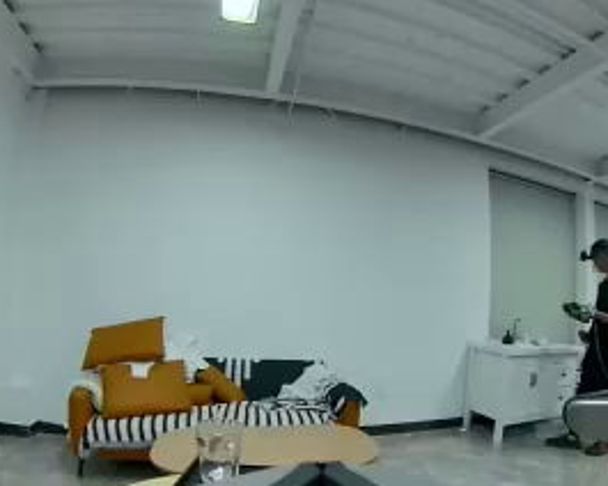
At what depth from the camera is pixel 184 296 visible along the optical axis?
246.2 cm

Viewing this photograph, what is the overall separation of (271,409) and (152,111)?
241.5 cm

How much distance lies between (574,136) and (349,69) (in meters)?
2.464

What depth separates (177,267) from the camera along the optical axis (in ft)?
8.166

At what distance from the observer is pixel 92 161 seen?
8.087 feet

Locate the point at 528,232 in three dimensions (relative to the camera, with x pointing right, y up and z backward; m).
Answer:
(2.438, 0.175, -3.407)

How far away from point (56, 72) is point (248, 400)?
9.692ft

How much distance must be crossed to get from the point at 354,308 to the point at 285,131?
5.094 ft

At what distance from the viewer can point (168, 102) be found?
2684 mm

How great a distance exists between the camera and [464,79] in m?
2.593

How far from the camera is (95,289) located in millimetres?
2316

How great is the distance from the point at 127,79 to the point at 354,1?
68.44 inches

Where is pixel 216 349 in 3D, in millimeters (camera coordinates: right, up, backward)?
(-651, -778, -2445)

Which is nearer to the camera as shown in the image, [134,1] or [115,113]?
[134,1]

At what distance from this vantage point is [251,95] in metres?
2.711

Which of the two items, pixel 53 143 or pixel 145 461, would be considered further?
pixel 53 143

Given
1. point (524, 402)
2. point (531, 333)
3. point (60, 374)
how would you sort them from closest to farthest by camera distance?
point (60, 374) < point (524, 402) < point (531, 333)

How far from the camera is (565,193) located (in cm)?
367.6

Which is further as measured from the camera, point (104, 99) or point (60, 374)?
point (104, 99)

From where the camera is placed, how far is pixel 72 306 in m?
2.254

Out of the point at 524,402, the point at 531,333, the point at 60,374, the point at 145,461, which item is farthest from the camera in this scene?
the point at 531,333

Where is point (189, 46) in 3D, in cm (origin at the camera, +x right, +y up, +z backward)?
(-84.4, 147.4, -242.3)

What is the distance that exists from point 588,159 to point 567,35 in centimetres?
228.2
